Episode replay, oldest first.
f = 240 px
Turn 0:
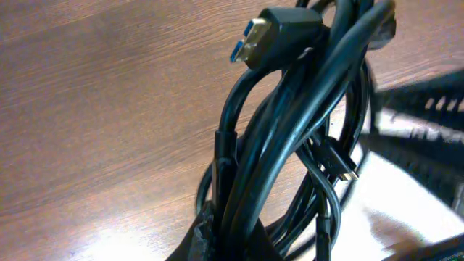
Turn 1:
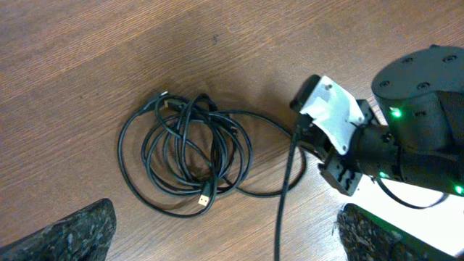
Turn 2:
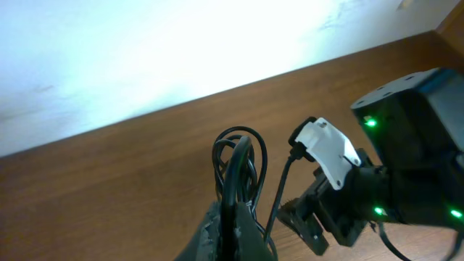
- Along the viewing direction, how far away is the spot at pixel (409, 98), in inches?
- 6 inches
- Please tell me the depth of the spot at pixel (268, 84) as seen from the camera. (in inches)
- 27 inches
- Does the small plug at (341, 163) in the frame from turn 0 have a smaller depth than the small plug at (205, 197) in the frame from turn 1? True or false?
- true
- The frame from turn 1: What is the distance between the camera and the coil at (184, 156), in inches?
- 13 inches
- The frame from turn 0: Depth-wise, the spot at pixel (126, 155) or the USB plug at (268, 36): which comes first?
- the USB plug at (268, 36)
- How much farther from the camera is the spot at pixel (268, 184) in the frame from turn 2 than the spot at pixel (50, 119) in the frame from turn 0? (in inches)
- 6 inches
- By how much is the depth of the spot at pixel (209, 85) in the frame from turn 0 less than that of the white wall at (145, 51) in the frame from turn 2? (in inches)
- 3 inches
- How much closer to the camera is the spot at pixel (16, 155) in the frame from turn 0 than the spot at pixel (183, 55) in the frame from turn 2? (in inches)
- 5 inches
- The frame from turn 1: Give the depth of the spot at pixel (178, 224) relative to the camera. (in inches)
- 14 inches
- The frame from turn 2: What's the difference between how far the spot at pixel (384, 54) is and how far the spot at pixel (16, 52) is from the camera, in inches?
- 13 inches
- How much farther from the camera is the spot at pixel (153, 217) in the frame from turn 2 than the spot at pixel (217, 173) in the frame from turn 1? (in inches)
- 7 inches
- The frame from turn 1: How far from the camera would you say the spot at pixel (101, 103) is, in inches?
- 13 inches
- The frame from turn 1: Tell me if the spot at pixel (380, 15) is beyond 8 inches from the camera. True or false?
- true
